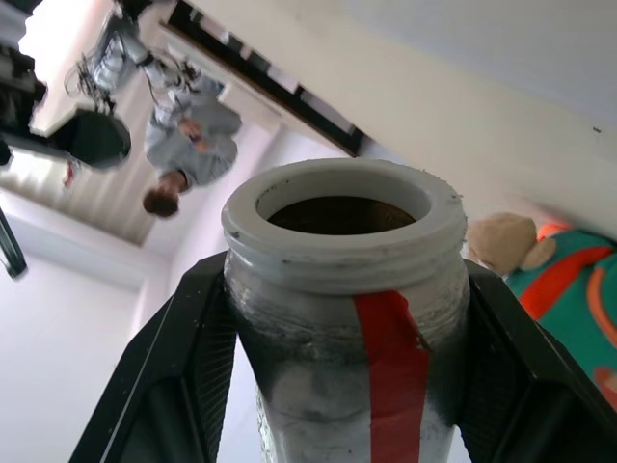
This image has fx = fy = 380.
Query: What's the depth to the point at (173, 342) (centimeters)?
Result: I'd say 6.2 centimeters.
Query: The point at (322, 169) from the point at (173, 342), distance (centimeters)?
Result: My estimate is 4.3 centimeters.
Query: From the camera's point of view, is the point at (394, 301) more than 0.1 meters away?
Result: No
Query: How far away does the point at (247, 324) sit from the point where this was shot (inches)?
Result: Roughly 2.7 inches.
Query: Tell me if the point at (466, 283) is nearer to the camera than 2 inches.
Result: No
